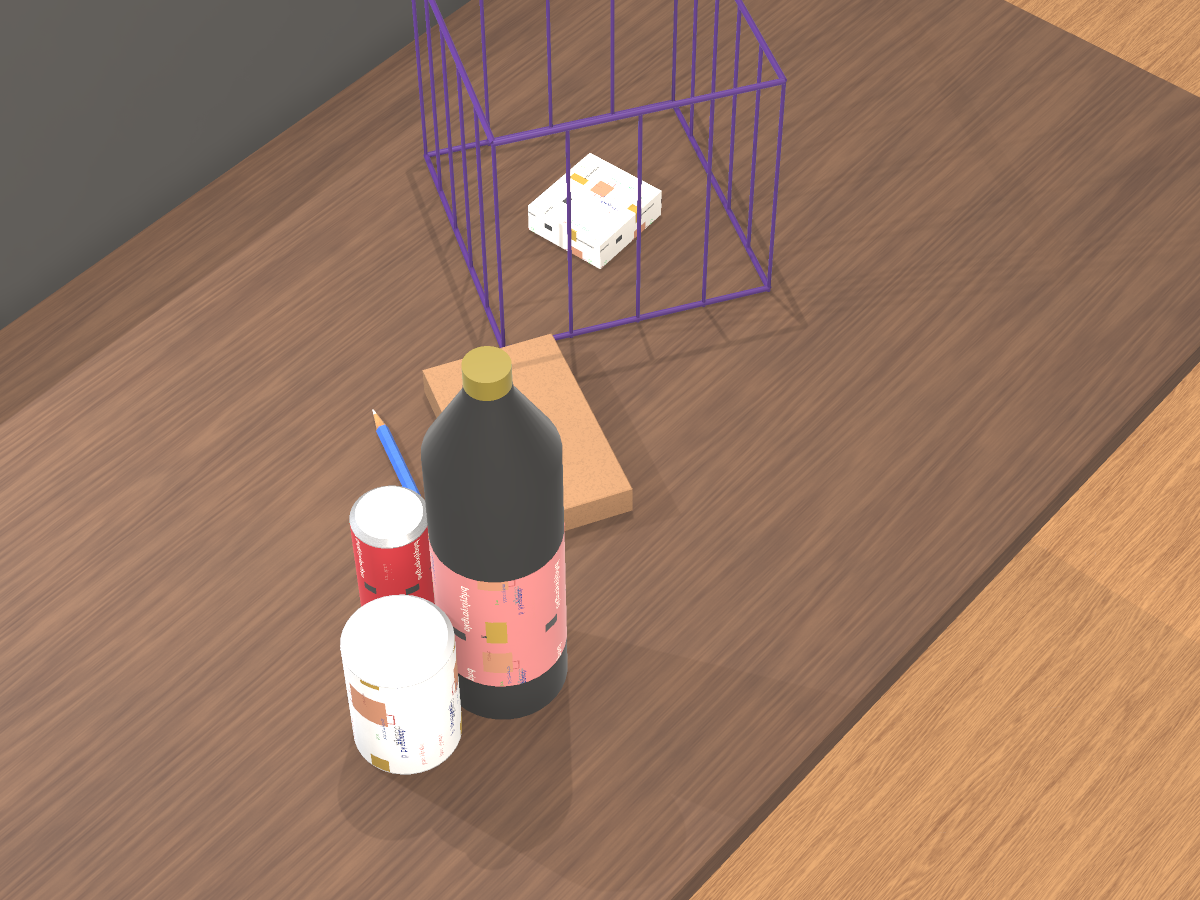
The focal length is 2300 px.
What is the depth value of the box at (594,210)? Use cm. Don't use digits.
one hundred eighty-six centimetres
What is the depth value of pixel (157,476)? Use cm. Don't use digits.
one hundred seventy-two centimetres
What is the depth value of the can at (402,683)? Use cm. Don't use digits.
one hundred forty-six centimetres
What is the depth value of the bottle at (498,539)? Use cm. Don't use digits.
one hundred forty-two centimetres
